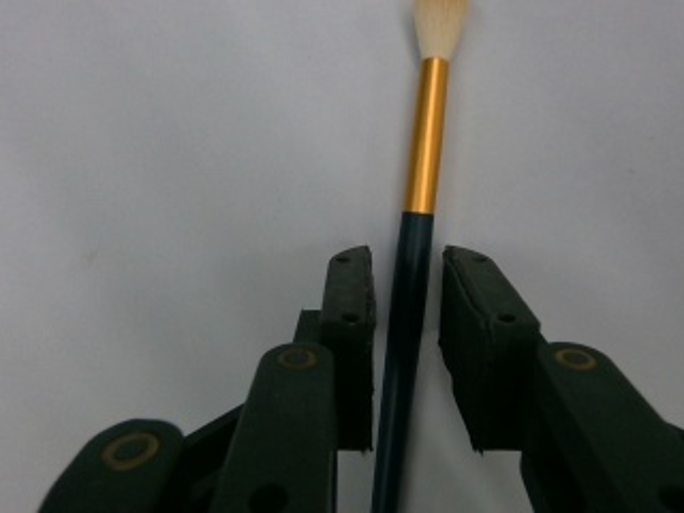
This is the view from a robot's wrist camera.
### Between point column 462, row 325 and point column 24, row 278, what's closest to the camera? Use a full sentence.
Between point column 462, row 325 and point column 24, row 278, the one closer to the camera is point column 462, row 325.

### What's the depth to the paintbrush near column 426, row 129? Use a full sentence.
The camera's distance to the paintbrush near column 426, row 129 comes out to 10.6 cm.

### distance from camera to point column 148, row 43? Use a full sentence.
In camera coordinates, point column 148, row 43 has a depth of 11.1 cm.

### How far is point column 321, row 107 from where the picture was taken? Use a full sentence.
The camera is separated from point column 321, row 107 by 11.0 cm.

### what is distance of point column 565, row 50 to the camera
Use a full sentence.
Point column 565, row 50 appears at a camera distance of 10.6 cm.

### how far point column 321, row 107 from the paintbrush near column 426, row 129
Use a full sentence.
The vector from point column 321, row 107 to the paintbrush near column 426, row 129 has a length of 2.5 cm.

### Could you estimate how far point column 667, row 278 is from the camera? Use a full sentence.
From where the picture was taken, point column 667, row 278 is about 10.6 cm away.

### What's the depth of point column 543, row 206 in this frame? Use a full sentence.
From the viewpoint of this photo, point column 543, row 206 is 10.7 cm away.

